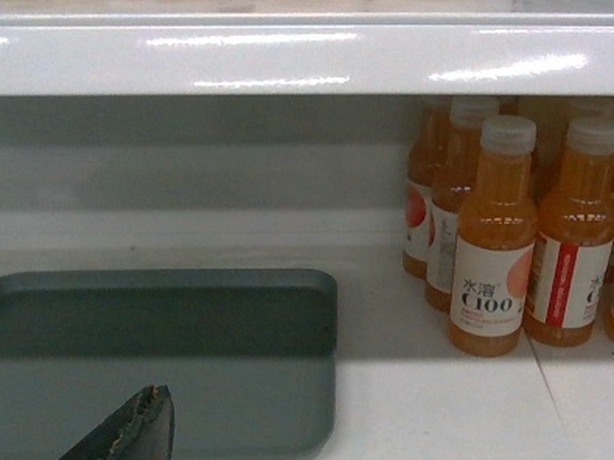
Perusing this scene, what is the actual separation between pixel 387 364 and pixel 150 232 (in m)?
0.322

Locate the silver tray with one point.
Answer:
(112, 362)

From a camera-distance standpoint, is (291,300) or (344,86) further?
(291,300)

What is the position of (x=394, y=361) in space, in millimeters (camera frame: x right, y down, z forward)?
(73, 110, 515)

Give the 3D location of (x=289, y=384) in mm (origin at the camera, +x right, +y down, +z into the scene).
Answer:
(-13, 122, 491)

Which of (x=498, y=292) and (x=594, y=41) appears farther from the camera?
(x=498, y=292)

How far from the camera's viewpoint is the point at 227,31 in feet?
0.860

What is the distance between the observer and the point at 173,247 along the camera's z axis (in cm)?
70.3

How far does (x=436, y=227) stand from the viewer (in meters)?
0.556

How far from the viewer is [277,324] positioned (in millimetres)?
570

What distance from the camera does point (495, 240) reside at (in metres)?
0.474

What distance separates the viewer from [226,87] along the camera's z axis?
0.876 ft

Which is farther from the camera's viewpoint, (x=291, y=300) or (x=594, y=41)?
(x=291, y=300)

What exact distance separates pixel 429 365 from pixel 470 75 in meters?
0.306

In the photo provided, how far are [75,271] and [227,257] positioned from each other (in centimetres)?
15.5

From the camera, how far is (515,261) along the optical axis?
477mm

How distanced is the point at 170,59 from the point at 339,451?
0.944 feet

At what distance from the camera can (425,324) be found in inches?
22.17
